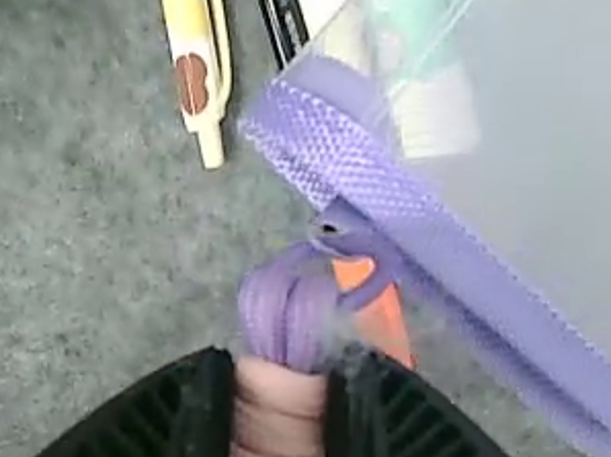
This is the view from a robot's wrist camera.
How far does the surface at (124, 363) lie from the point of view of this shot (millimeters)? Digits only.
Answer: 255
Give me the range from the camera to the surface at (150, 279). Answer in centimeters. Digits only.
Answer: 25.0
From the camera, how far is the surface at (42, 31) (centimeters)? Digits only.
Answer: 23.4
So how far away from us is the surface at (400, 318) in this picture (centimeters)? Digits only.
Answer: 25.5
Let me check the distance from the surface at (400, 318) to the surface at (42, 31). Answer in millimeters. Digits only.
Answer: 120
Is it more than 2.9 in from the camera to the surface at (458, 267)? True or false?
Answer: true
